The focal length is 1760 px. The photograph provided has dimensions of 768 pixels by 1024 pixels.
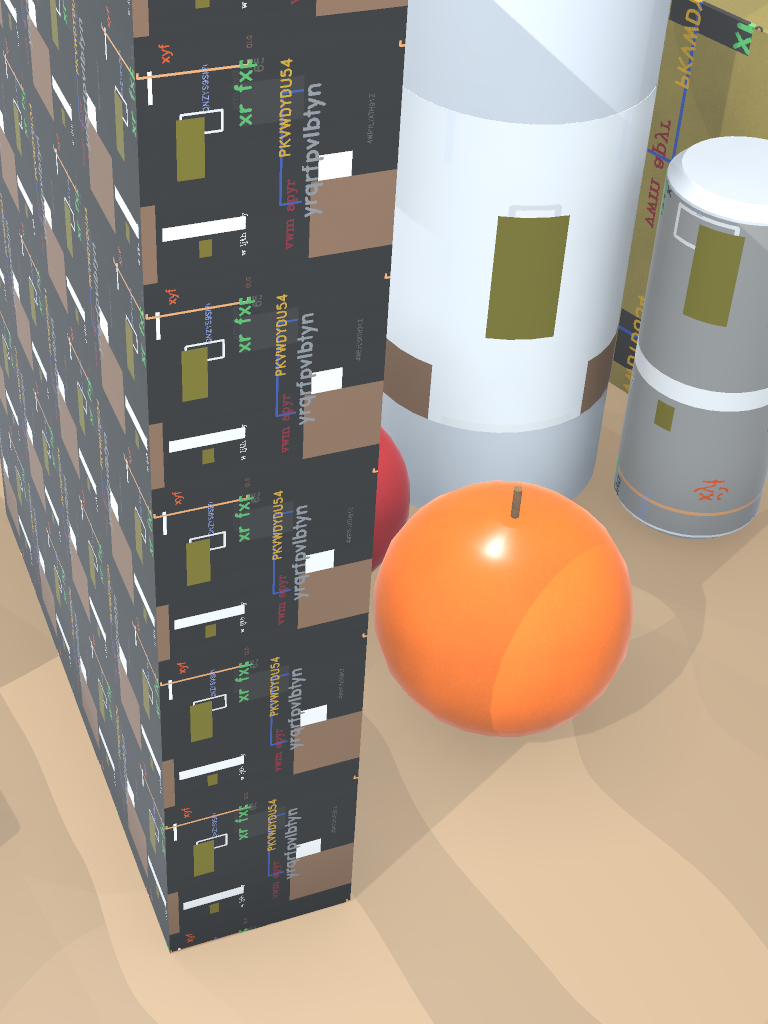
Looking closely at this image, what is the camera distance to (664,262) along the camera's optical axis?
0.565 metres

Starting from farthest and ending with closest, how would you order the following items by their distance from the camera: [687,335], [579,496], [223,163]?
[579,496], [687,335], [223,163]

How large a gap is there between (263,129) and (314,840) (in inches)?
8.30

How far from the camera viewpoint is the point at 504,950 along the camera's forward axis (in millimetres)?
481

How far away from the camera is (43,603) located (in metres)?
0.568

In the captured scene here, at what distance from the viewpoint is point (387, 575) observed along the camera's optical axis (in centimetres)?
52.0

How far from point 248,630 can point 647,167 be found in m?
0.298

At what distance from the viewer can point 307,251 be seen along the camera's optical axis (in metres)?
0.350

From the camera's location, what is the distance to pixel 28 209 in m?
0.444

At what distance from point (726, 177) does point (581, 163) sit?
48 mm

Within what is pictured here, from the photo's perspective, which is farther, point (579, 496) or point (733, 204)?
point (579, 496)

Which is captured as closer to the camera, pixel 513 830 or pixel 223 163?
pixel 223 163

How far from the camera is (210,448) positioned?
371mm

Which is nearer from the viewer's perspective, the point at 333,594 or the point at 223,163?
the point at 223,163

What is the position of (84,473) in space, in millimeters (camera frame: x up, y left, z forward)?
(10, 76, 446)

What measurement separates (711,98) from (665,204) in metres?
0.061

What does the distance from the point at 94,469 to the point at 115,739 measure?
0.092 metres

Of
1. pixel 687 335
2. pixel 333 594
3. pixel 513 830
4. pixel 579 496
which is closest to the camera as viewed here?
pixel 333 594

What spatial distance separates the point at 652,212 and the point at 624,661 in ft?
0.567

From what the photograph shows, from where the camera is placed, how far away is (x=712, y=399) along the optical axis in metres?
0.579

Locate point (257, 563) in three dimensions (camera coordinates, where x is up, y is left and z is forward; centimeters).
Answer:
(-1.2, 2.9, 39.7)

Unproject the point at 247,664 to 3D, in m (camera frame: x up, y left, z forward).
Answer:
(-0.036, 0.032, 0.416)

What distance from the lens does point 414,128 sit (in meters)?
0.543
